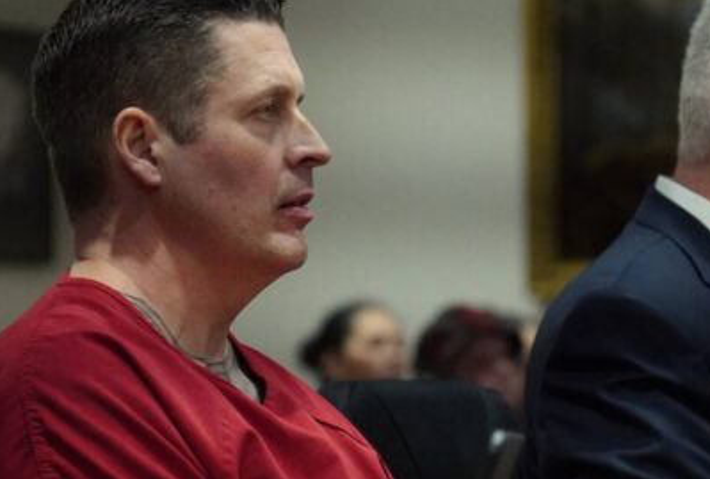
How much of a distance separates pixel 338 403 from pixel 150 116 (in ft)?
2.10

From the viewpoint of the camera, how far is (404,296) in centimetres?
779

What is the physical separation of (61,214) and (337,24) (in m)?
1.41

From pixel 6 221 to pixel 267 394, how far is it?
18.9 ft

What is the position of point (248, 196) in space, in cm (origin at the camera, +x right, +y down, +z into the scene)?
(-12, -5, 244)

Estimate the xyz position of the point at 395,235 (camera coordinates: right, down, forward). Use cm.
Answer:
(15, -1, 780)

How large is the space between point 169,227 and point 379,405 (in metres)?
0.59

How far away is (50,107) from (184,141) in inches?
7.8

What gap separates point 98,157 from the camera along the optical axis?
2.47 meters

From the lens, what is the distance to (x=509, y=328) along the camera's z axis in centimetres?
646

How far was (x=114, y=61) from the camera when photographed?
2.47m

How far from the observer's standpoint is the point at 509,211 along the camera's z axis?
7682mm

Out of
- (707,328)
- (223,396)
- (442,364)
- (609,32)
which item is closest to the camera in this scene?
(223,396)

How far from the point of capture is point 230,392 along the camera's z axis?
2326mm

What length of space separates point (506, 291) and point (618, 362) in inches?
197

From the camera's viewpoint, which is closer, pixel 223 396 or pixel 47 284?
pixel 223 396

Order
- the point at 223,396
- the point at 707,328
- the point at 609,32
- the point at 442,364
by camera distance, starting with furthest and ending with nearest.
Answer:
the point at 609,32
the point at 442,364
the point at 707,328
the point at 223,396

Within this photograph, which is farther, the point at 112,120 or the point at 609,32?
the point at 609,32

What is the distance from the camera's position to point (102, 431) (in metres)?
2.12

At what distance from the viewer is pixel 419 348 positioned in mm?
6510

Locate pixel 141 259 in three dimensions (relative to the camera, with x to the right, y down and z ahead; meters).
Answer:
(-0.24, 0.02, 2.43)

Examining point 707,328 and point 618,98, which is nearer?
point 707,328

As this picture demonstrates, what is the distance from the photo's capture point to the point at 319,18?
7996 millimetres
